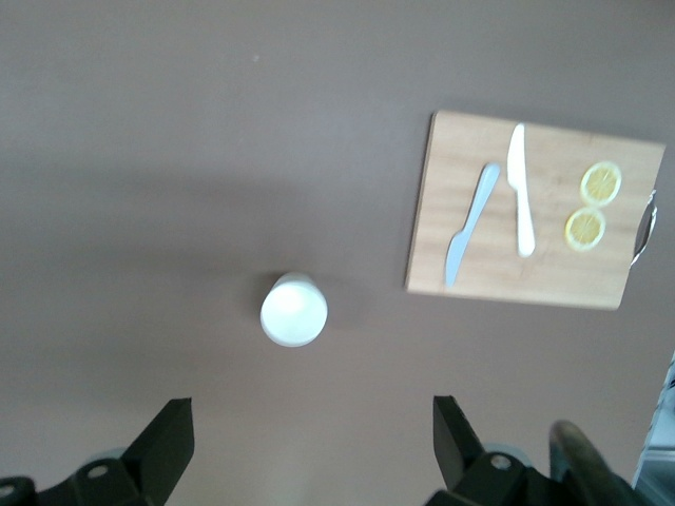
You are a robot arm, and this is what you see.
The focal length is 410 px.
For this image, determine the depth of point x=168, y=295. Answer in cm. I'd say 54 cm.
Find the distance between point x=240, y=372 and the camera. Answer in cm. Close to 57 cm.
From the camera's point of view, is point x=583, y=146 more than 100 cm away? Nope.
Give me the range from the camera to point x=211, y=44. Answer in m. 0.48 m or so.
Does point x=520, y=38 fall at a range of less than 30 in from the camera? Yep.
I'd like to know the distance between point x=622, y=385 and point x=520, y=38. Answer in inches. roughly 22 in
